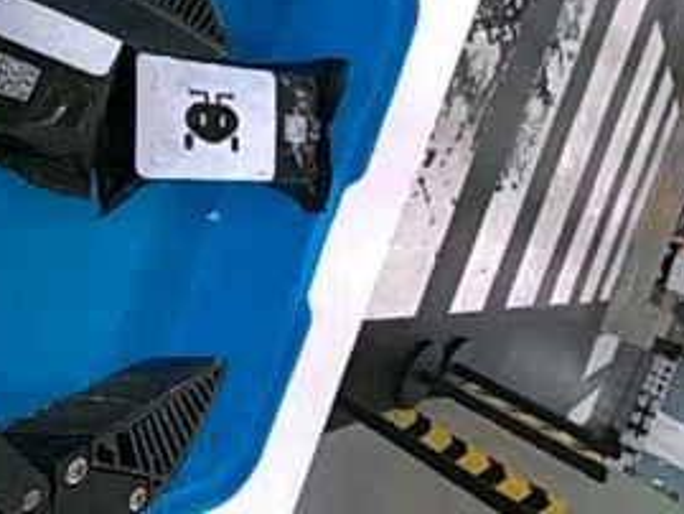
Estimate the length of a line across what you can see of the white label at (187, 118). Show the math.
Actual size ≈ 6.3 cm
Endpoints: (138, 118), (275, 118)
Size in the image = 275 - 138 = 137 px
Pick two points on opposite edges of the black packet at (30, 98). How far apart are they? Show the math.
Actual size ≈ 4.9 cm
Endpoints: (7, 170), (45, 56)
Size in the image = √((45 - 7)² + (170 - 56)²) = 120 px
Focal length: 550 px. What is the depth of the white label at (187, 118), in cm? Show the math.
Distance from the camera = focal length × actual size / size in the image = 550 × 6.3 / 137 = 25.3 cm
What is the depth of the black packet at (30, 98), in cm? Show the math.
Distance from the camera = focal length × actual size / size in the image = 550 × 4.9 / 120 = 22.5 cm
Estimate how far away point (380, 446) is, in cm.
242.1
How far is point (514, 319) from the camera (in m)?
3.52
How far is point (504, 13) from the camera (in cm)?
211.0
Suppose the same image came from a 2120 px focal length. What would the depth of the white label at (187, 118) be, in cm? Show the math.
Distance from the camera = focal length × actual size / size in the image = 2120 × 6.3 / 137 = 97.5 cm
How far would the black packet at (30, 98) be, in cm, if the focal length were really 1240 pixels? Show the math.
Distance from the camera = focal length × actual size / size in the image = 1240 × 4.9 / 120 = 50.6 cm
